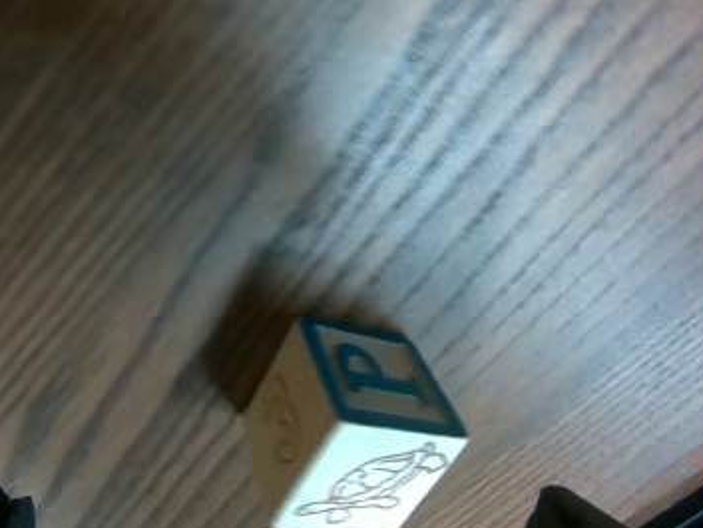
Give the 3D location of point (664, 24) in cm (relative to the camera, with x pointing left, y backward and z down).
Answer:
(-5.2, -12.0, -4.0)

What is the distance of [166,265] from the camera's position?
0.373 ft

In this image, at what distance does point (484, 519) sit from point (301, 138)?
0.471ft

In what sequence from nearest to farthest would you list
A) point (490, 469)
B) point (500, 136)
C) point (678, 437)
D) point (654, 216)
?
point (500, 136) < point (654, 216) < point (490, 469) < point (678, 437)

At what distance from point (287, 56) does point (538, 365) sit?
0.102 m

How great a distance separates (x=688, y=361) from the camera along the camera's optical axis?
0.604 ft

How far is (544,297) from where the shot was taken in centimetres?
15.1

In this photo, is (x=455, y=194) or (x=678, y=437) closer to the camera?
(x=455, y=194)

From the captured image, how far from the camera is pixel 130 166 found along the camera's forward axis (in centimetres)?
10.1

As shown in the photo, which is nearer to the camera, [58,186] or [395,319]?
[58,186]

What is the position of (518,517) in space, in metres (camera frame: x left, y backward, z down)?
(-0.051, -0.207, 0.079)

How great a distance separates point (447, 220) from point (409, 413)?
3.8cm

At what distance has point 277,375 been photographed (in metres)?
0.130

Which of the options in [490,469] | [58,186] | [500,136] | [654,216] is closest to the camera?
[58,186]

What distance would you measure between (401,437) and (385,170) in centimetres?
4.7

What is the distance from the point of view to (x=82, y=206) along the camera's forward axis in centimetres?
10.2

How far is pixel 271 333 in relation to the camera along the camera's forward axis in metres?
0.131

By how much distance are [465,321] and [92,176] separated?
0.281 feet

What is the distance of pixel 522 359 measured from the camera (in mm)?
162

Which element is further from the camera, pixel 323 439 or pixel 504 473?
pixel 504 473

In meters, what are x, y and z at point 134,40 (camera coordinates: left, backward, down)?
(0.031, -0.091, -0.032)

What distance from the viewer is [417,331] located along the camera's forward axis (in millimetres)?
145

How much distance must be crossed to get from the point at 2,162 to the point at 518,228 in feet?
0.318
